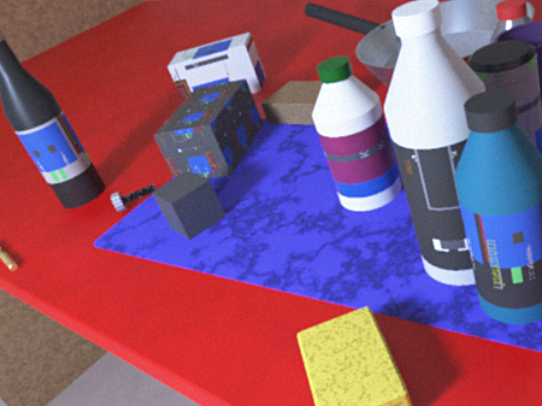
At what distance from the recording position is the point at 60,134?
779mm

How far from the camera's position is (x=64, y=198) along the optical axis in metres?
0.814

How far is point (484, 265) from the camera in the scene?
1.289 feet

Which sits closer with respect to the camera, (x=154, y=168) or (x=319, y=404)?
(x=319, y=404)

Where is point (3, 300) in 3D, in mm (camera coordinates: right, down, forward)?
(-754, 278, 1813)

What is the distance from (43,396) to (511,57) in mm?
1868

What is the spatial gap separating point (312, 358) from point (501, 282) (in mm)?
137

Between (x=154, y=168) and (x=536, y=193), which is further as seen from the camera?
(x=154, y=168)

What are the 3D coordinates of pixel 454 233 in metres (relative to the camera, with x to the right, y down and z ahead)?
(0.134, 0.022, 0.431)

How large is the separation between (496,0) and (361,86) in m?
0.425

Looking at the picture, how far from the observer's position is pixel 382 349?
0.395m

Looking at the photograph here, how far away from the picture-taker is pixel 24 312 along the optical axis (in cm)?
186.1

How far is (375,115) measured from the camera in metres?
0.546

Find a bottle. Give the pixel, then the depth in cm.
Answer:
[507,213], 35.9 cm

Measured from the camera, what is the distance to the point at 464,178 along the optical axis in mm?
369

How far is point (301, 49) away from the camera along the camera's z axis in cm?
107.1

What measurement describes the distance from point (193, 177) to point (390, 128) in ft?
0.977
